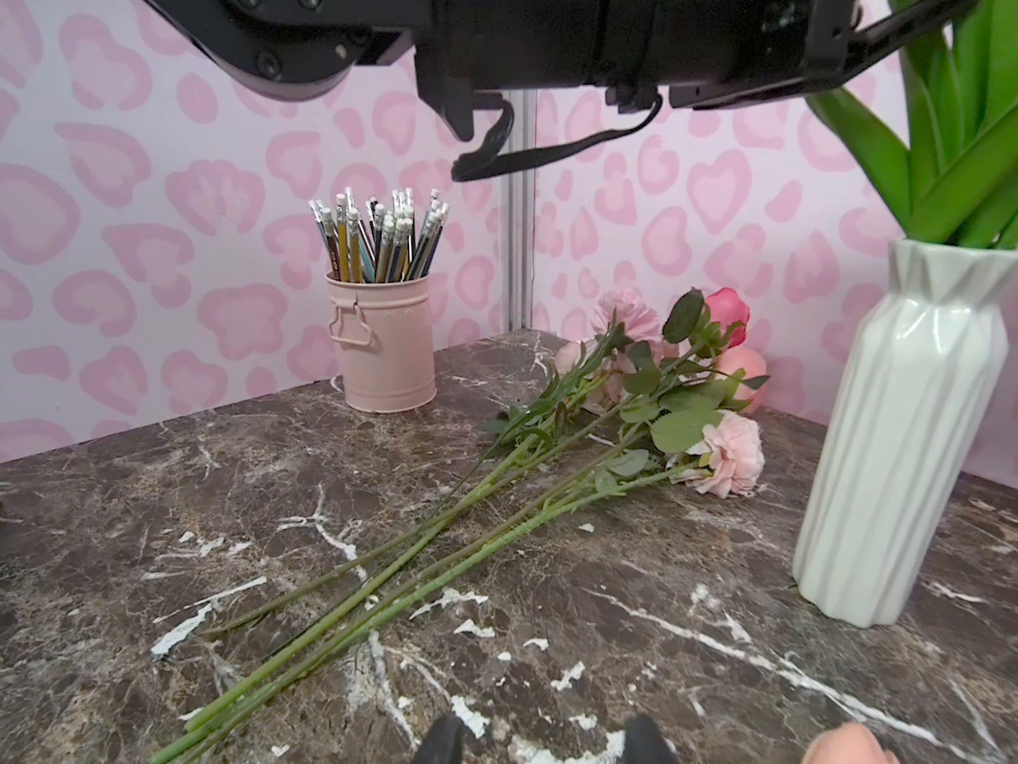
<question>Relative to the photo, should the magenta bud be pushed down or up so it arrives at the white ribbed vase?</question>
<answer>down</answer>
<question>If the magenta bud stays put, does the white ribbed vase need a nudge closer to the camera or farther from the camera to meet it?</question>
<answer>farther</answer>
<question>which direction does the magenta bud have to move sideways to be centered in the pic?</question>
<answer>left</answer>
